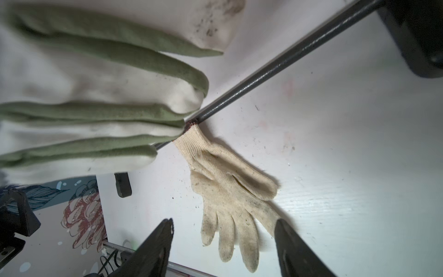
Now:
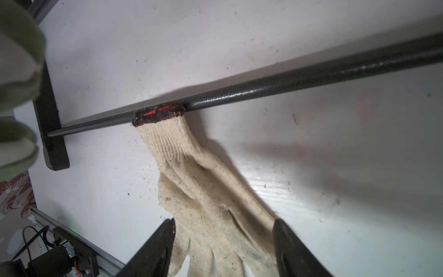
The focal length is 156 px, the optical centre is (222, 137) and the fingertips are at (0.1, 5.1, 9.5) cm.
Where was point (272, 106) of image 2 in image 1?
[244, 105]
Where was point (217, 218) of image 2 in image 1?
[225, 181]
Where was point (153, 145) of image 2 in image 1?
[183, 149]
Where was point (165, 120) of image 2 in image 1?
[187, 130]
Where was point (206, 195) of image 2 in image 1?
[217, 169]
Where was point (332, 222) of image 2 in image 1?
[295, 163]
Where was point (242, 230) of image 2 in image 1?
[242, 185]
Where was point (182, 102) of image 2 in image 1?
[196, 117]
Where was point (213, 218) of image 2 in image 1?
[224, 184]
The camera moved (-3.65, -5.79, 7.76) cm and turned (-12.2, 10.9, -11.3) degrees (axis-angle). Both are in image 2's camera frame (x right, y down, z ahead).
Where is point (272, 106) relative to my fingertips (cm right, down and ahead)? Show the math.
Same point in image 1: (244, 105)
Lens distortion: small
With the camera's turn undone = (244, 105) rotated by (12.2, -10.9, 11.3) degrees = (224, 71)
Parallax in x = 224 − 272 = -48 px
Pixels from centre = 224 − 222 = 2 px
Depth = (focal length × move right − pixels from centre × move ahead) ÷ parallax = (156 × (-3.65) − 2 × 7.76) ÷ (-48) = (-569.4 − 15.52) ÷ (-48) = -584.92 ÷ (-48) = 12.2 cm
Right of the camera ≈ 4.0 cm
Down from the camera ≈ -2.2 cm
From the fingertips = (right, down, depth) − fingertips = (4.0, -2.2, 12.2) − (0.1, 5.1, 9.5) = (3.9, -7.3, 2.7) cm
Between the fingers? no
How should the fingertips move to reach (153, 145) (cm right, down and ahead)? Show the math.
Same point in image 1: (183, 149)
Lens distortion: small
With the camera's turn undone = (183, 149) rotated by (12.2, -10.9, 11.3) degrees = (151, 104)
Parallax in y = 104 − 145 = -41 px
Pixels from centre = 104 − 137 = -33 px
Depth = (focal length × move down − pixels from centre × move ahead) ÷ parallax = (156 × (-5.79) − (-33) × 7.76) ÷ (-41) = (-903.24 − (-256.08)) ÷ (-41) = -647.16 ÷ (-41) = 15.8 cm
Right of the camera = (x − centre x) × depth ÷ focal length = (153 − 222) × 15.8 ÷ 156 = -7.0 cm
Down from the camera = (y − centre y) × depth ÷ focal length = (145 − 137) × 15.8 ÷ 156 = 0.8 cm
From the fingertips = (right, down, depth) − fingertips = (-7.0, 0.8, 15.8) − (0.1, 5.1, 9.5) = (-7.1, -4.3, 6.3) cm
Between the fingers? no
